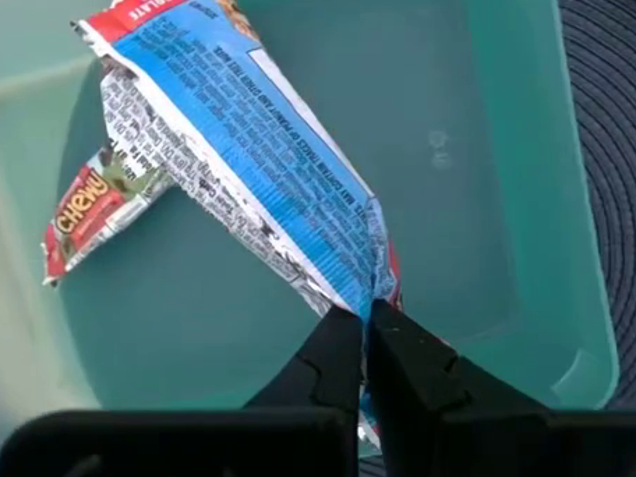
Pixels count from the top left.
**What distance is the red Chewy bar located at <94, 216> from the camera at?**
0.196 m

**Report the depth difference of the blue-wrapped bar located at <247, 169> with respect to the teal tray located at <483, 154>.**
-0.102 m

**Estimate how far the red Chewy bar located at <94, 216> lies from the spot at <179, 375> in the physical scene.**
0.086 m

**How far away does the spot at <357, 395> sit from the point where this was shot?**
0.066 m

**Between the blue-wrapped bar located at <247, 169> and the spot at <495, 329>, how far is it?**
0.157 m

